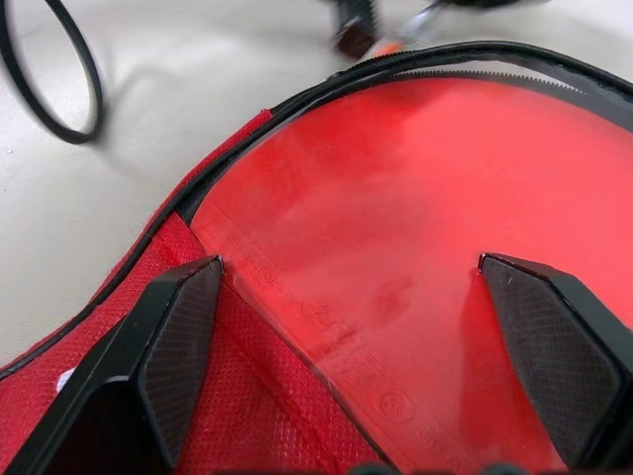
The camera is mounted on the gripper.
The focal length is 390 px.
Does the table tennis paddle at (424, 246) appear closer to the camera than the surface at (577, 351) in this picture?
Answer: no
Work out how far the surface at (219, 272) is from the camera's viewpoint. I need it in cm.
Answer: about 9.9 centimeters
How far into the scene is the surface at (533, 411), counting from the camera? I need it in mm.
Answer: about 85 millimeters
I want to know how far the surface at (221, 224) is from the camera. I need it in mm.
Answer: about 110 millimeters
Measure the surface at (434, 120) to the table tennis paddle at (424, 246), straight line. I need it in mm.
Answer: about 46 millimeters
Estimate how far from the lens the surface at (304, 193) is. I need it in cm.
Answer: about 11.5 centimeters
